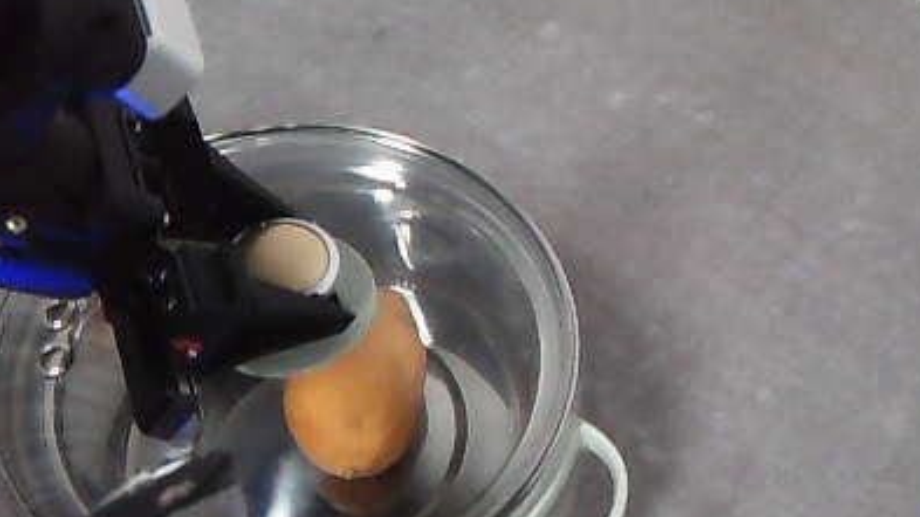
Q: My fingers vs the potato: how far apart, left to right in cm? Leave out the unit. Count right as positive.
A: -10.9
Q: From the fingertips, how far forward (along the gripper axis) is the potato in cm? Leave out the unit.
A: 31.1
